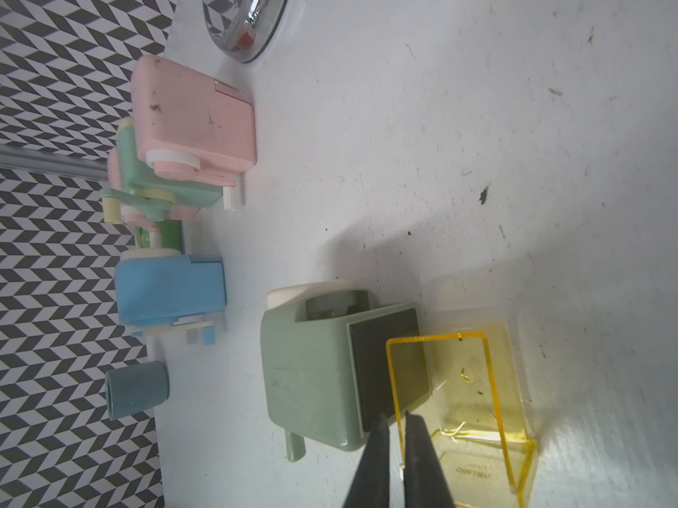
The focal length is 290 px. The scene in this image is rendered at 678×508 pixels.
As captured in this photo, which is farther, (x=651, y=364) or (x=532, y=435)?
(x=532, y=435)

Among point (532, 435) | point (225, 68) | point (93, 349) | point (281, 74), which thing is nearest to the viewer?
point (532, 435)

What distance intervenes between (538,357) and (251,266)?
0.233 metres

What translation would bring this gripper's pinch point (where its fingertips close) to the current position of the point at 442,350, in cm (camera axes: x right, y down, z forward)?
(3.3, -1.0, 3.8)

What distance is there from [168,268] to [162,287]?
1.8 centimetres

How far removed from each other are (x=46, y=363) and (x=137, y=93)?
649mm

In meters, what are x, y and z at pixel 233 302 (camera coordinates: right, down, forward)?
(-0.106, 0.048, 0.307)

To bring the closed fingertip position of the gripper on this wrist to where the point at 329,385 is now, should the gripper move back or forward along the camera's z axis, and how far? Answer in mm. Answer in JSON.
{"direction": "forward", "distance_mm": 20}

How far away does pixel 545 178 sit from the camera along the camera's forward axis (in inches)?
3.86

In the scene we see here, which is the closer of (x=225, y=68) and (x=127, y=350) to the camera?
(x=225, y=68)

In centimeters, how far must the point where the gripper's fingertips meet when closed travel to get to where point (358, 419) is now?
1.8

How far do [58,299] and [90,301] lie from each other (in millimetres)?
46

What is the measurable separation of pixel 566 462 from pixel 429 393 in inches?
2.19

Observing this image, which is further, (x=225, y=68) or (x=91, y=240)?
(x=91, y=240)

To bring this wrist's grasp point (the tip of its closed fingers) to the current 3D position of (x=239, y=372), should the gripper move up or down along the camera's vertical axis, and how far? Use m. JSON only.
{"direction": "down", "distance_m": 0.061}

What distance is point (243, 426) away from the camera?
30.0 cm

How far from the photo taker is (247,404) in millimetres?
291

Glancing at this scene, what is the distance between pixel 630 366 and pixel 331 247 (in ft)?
0.494

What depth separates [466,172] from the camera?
120 mm

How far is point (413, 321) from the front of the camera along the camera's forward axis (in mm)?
136

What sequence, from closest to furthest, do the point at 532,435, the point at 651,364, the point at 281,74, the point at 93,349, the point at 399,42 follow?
the point at 651,364 < the point at 532,435 < the point at 399,42 < the point at 281,74 < the point at 93,349

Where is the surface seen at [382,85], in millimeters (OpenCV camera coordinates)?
(25, -86, 155)

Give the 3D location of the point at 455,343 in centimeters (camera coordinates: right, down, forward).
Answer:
(5.5, 3.9, 12.6)

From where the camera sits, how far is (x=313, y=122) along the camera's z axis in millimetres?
201

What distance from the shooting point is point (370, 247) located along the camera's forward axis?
16.3 cm

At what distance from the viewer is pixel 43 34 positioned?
479 millimetres

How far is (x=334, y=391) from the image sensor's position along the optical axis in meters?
0.110
